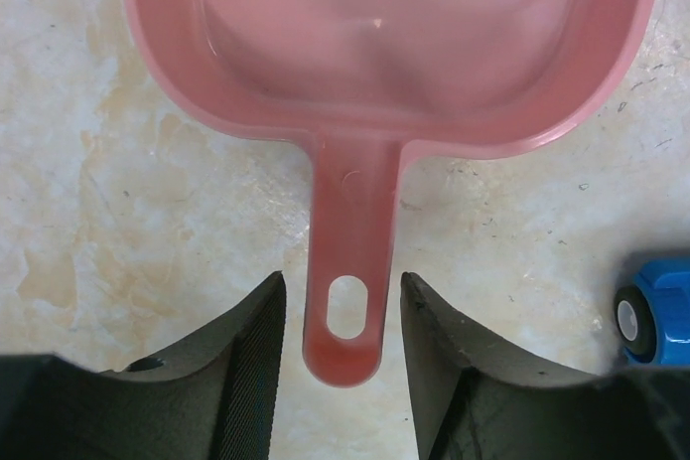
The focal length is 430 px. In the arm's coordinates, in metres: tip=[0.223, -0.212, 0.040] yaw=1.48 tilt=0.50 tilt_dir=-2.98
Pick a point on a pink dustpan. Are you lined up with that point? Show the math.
Pink dustpan: pixel (387, 76)
Spot straight below the gripper: (343, 284)
Offset right in the image: about 0.012 m
Offset up in the image: about 0.067 m
Image right, in the arm's axes = (cos(yaw), sin(yaw)) = (cos(1.48), sin(1.48)) = (0.091, 0.996)
Image up, in the arm's axes = (-sin(yaw), cos(yaw)) = (-0.996, 0.091)
Move = offset right * image right + offset up * image up = 0.012 * (0.091, 0.996) + 0.067 * (-0.996, 0.091) = (-0.066, 0.018) m
Goal = tip + move = (0.223, -0.212) + (-0.066, 0.018) = (0.157, -0.194) m
Length of the move = sqrt((-0.066)^2 + 0.018^2) = 0.068 m
Lined up (within 0.02 m)? 0.068 >= 0.02, so no
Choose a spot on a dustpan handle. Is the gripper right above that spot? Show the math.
Dustpan handle: pixel (358, 168)
Spot straight below the gripper: (343, 284)
Offset right in the image: about 0.006 m
Offset up in the image: about 0.045 m
Image right, in the arm's axes = (cos(yaw), sin(yaw)) = (cos(1.48), sin(1.48)) = (0.091, 0.996)
Image up, in the arm's axes = (-sin(yaw), cos(yaw)) = (-0.996, 0.091)
Move = offset right * image right + offset up * image up = 0.006 * (0.091, 0.996) + 0.045 * (-0.996, 0.091) = (-0.044, 0.010) m
Goal = tip + move = (0.223, -0.212) + (-0.044, 0.010) = (0.179, -0.202) m
Length of the move = sqrt((-0.044)^2 + 0.010^2) = 0.045 m
Lined up (within 0.02 m)? 0.045 >= 0.02, so no
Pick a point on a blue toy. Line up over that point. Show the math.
Blue toy: pixel (685, 312)
Spot straight below the gripper: (343, 284)
Offset right in the image: about 0.115 m
Offset up in the image: about -0.005 m
Image right, in the arm's axes = (cos(yaw), sin(yaw)) = (cos(1.48), sin(1.48)) = (0.091, 0.996)
Image up, in the arm's axes = (-sin(yaw), cos(yaw)) = (-0.996, 0.091)
Move = offset right * image right + offset up * image up = 0.115 * (0.091, 0.996) + (-0.005) * (-0.996, 0.091) = (0.015, 0.114) m
Goal = tip + move = (0.223, -0.212) + (0.015, 0.114) = (0.238, -0.098) m
Length of the move = sqrt(0.015^2 + 0.114^2) = 0.115 m
Lined up already (within 0.02 m)? 0.115 >= 0.02, so no
